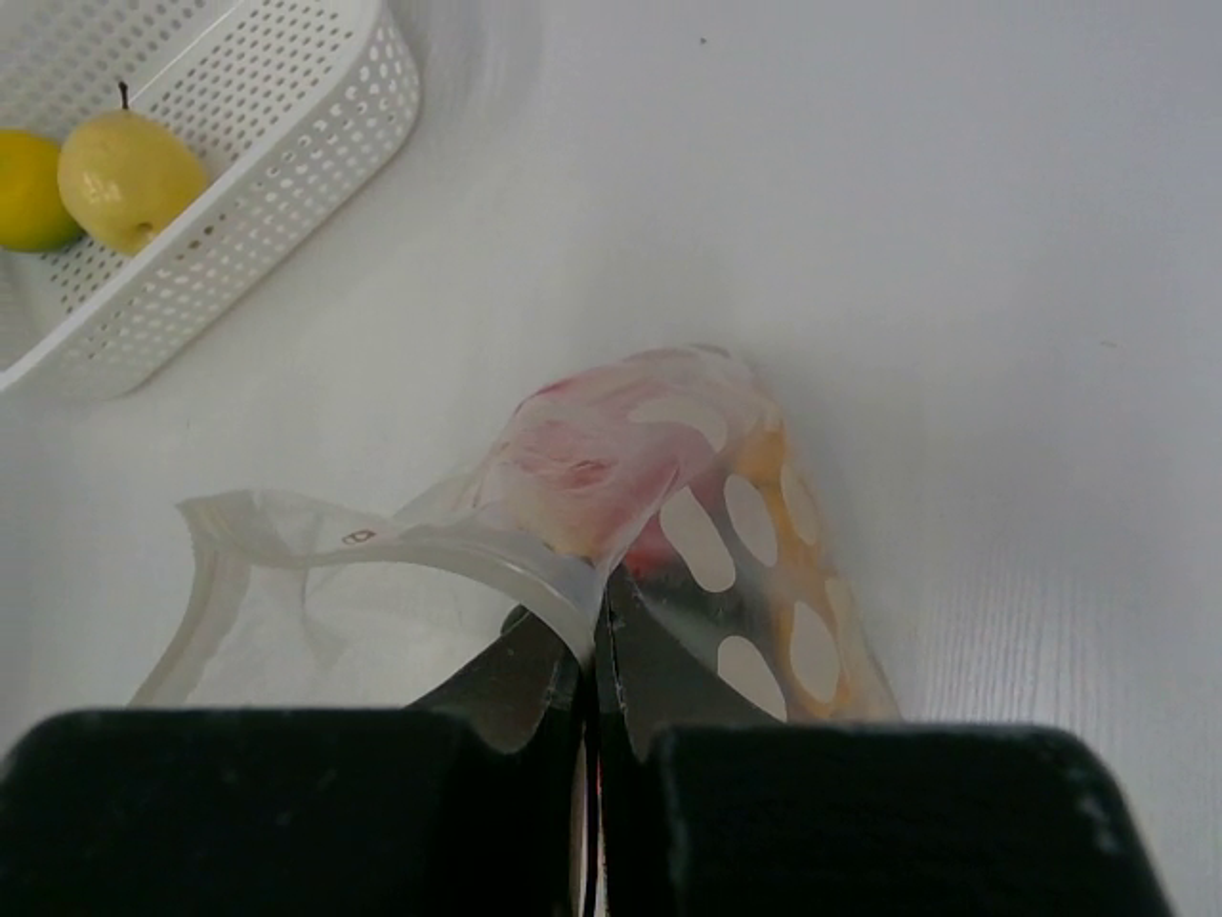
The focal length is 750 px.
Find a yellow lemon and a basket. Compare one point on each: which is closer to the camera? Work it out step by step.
Yellow lemon: pixel (35, 224), depth ≈ 46.9 cm
Basket: pixel (308, 113), depth ≈ 36.5 cm
Depths: 36.5 < 46.9
Closer to the camera: basket
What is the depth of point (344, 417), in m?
0.424
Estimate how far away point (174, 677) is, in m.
0.422
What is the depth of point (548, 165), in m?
0.418
